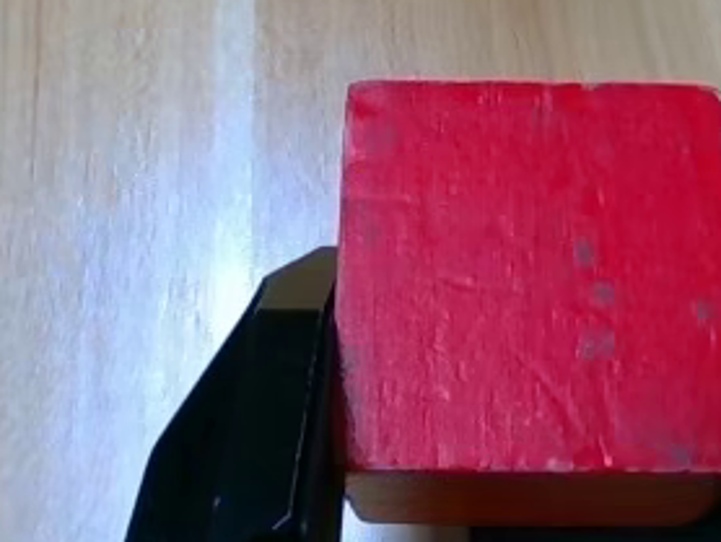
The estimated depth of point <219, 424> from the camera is 95mm.
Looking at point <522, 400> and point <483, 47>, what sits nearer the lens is point <522, 400>.
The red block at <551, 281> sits 109mm from the camera.
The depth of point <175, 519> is 85mm.
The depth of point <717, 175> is 112mm.
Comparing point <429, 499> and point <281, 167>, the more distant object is point <281, 167>.
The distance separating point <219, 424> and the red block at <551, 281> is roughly 38mm.
